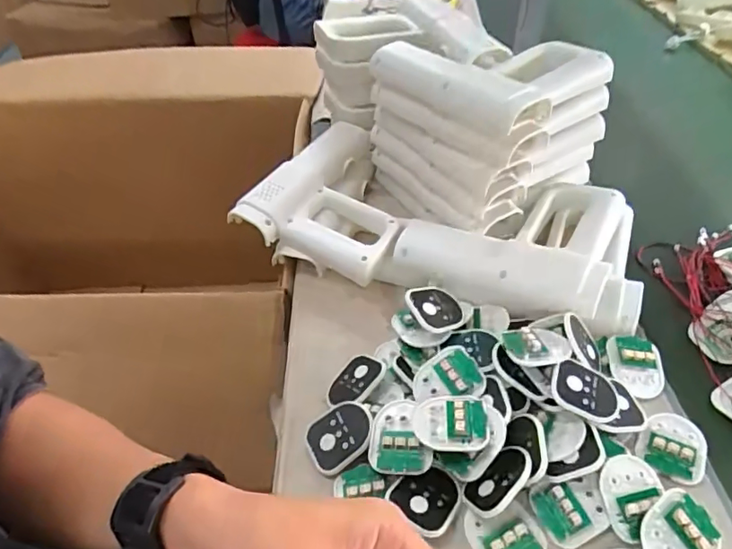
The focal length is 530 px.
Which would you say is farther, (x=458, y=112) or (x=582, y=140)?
(x=582, y=140)

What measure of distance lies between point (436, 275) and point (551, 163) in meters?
0.187

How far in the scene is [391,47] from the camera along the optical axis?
0.588m

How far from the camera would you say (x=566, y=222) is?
2.006 ft

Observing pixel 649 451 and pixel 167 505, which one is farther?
pixel 649 451

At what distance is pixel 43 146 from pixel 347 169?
0.725 meters

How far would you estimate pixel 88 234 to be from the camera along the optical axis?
1.146 m

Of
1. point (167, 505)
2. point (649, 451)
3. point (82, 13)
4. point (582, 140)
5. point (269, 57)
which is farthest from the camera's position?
point (82, 13)

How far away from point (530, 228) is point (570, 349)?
0.159 meters

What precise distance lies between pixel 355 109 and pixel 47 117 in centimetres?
66.2

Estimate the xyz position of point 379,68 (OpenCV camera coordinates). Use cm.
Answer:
(1.5, -23.0, 59.5)

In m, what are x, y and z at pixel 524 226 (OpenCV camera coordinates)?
(0.169, -0.051, 0.554)

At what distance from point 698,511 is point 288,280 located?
16.82 inches

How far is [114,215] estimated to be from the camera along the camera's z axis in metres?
1.148

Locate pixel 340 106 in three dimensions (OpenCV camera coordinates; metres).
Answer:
(-0.033, -0.222, 0.707)

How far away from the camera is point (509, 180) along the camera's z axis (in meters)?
0.548

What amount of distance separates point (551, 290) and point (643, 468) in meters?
0.166

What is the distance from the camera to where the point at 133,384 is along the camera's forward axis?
61.5cm

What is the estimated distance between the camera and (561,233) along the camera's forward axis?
0.621 m

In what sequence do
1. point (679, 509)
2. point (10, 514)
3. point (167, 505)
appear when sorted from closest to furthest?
1. point (167, 505)
2. point (10, 514)
3. point (679, 509)

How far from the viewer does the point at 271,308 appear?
574 millimetres

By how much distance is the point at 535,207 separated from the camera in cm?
55.8

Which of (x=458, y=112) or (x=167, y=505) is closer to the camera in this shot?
(x=167, y=505)
